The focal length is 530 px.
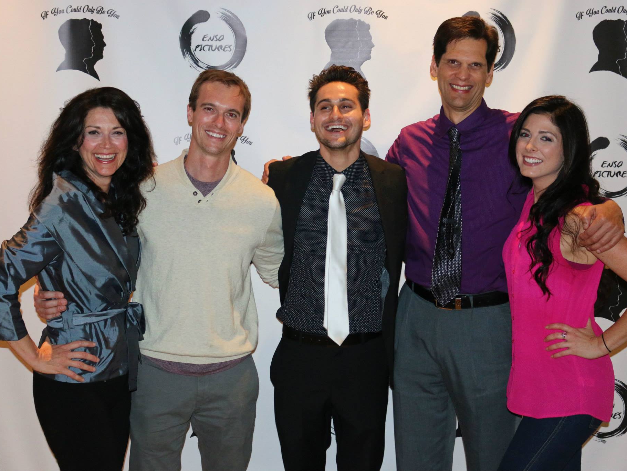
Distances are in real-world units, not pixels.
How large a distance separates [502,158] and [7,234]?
2731 mm

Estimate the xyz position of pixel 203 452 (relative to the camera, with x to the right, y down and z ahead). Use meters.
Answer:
(-0.50, 0.99, 2.44)

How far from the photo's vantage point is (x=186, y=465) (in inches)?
127

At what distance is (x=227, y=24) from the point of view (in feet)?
9.80

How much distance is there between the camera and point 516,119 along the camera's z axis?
228cm

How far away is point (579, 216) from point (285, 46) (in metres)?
1.85

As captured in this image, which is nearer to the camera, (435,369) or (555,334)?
(555,334)

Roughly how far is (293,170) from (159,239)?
69 centimetres

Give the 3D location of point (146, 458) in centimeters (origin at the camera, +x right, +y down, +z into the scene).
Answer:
(-71, 95, 227)

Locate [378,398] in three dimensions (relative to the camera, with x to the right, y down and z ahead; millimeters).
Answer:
(287, 712, 2329)

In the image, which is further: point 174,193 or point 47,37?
point 47,37

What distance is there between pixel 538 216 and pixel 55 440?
6.44 feet

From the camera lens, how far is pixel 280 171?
2551 millimetres

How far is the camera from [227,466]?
2383 mm

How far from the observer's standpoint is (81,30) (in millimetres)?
2980

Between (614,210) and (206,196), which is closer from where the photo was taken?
(614,210)

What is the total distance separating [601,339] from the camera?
6.37ft

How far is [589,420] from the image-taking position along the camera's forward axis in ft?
6.17

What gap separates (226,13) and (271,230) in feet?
4.50

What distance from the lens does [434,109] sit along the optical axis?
299 cm

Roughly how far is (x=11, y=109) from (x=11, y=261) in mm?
1543

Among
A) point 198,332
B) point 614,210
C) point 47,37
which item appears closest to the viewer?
point 614,210

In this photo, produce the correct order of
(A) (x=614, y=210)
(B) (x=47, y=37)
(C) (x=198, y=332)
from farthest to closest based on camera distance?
(B) (x=47, y=37) → (C) (x=198, y=332) → (A) (x=614, y=210)
